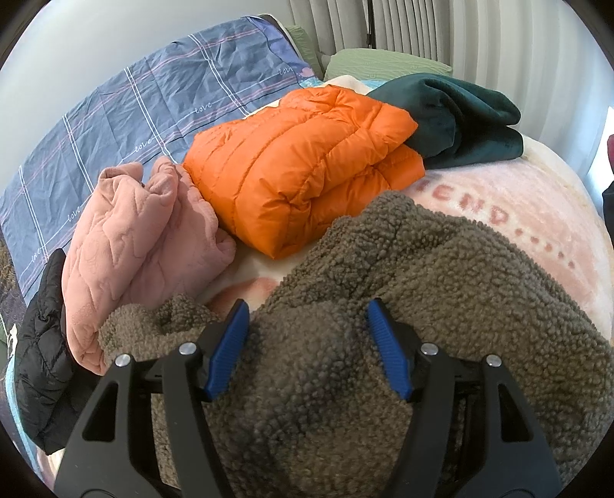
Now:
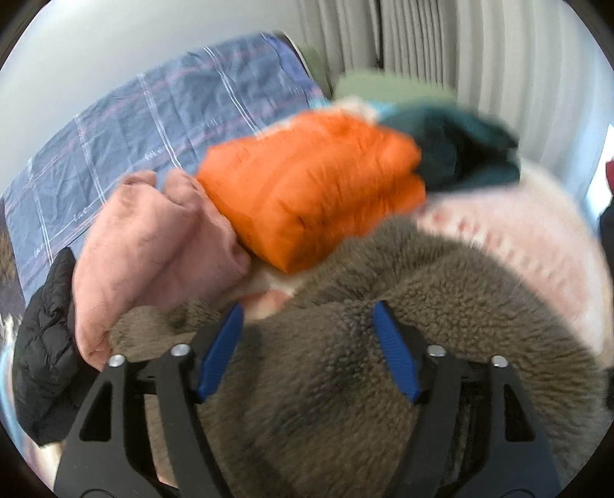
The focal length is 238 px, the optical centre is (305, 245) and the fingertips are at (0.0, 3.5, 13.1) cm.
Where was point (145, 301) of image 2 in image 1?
[130, 299]
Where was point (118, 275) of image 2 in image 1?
[101, 273]
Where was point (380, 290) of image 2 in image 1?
[374, 282]
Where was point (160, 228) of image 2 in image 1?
[138, 219]
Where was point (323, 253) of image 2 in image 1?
[313, 236]
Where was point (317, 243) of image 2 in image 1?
[306, 224]
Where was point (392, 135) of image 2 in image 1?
[385, 105]
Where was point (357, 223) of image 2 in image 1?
[349, 200]
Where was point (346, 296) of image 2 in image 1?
[337, 291]
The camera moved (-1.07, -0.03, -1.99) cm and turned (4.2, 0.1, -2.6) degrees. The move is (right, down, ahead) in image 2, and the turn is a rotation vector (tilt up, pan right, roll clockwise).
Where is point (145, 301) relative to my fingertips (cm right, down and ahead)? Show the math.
Same point in image 1: (130, 299)
Lens distortion: too large to triangulate
Estimated depth ≈ 19.7 cm
Right of the camera ≈ -16.3 cm
Down from the camera ≈ 5.8 cm
Offset = (right, down, depth) - fingertips = (-16.3, 5.8, 19.7) - (0.0, 3.5, 13.1) = (-16.3, 2.3, 6.6) cm
Is that point where the fingertips would close? no
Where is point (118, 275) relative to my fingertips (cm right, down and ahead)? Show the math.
Same point in image 1: (101, 273)
Lens distortion: too large to triangulate
Estimated depth ≈ 17.4 cm
Right of the camera ≈ -17.9 cm
Down from the camera ≈ 2.9 cm
Offset = (right, down, depth) - fingertips = (-17.9, 2.9, 17.4) - (0.0, 3.5, 13.1) = (-17.9, -0.6, 4.3) cm
Is that point where the fingertips would close? no
